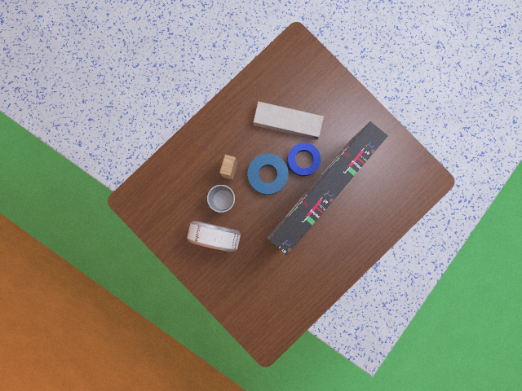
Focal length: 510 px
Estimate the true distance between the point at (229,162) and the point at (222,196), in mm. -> 93
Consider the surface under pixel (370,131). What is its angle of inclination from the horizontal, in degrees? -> 0
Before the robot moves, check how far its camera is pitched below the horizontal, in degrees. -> 87
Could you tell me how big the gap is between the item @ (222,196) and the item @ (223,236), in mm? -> 23
